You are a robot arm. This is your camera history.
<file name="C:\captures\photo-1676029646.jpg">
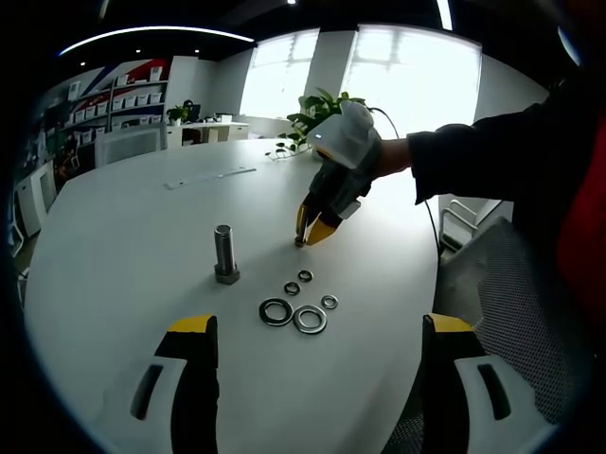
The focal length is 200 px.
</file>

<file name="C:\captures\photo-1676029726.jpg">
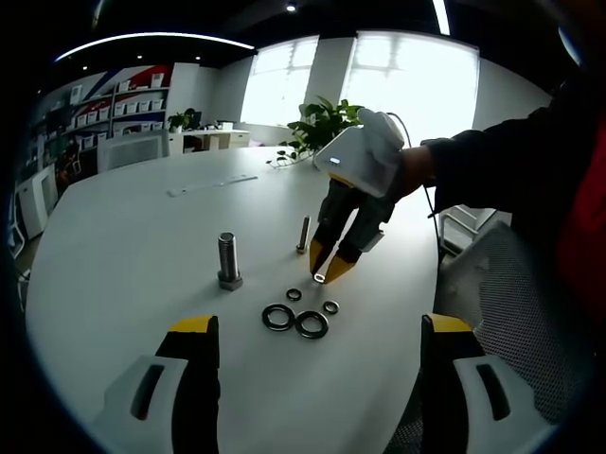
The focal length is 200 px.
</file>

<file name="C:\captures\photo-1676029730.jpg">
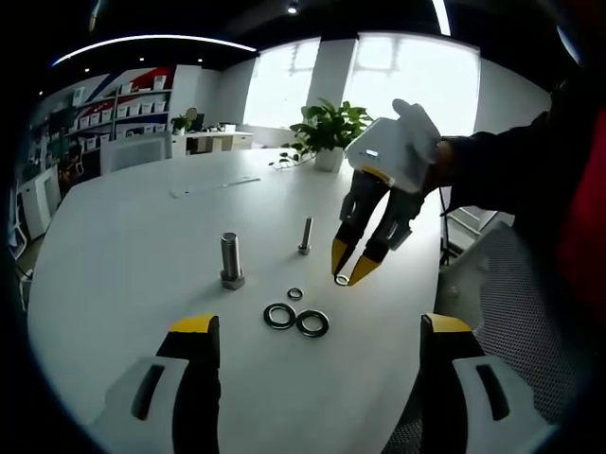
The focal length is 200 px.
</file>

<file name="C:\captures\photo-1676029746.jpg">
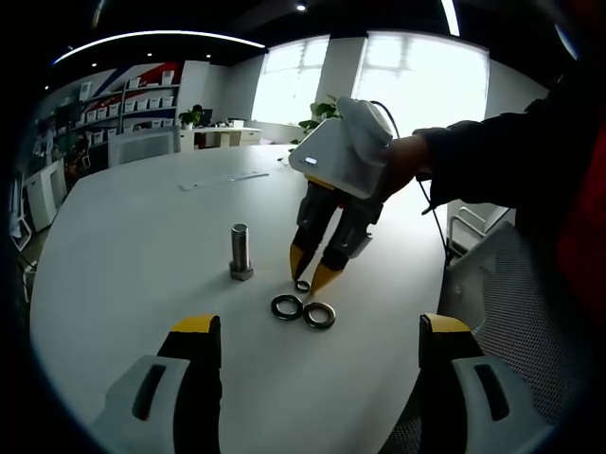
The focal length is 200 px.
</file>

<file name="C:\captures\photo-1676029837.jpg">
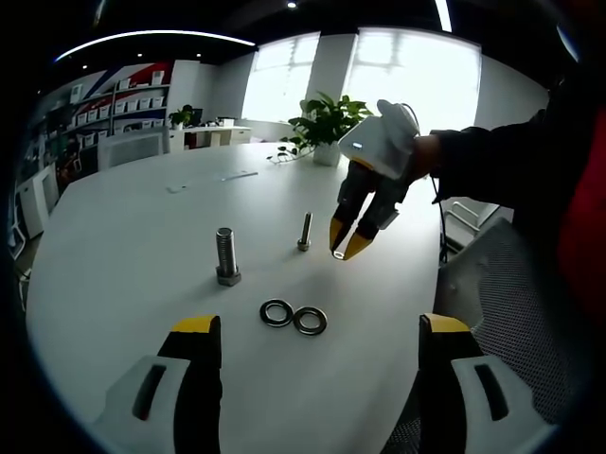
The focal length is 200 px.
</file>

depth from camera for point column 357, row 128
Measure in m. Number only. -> 0.180
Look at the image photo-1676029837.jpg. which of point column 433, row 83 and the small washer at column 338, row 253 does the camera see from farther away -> point column 433, row 83
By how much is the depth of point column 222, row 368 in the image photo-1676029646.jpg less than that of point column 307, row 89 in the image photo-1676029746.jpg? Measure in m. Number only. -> 2.655
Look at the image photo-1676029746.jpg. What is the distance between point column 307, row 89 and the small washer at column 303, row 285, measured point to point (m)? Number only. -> 3.566
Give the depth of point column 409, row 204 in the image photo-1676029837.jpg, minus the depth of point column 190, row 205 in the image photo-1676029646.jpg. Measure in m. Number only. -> 0.332
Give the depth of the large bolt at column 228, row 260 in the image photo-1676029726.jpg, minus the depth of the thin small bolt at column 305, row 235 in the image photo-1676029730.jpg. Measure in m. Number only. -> -0.099
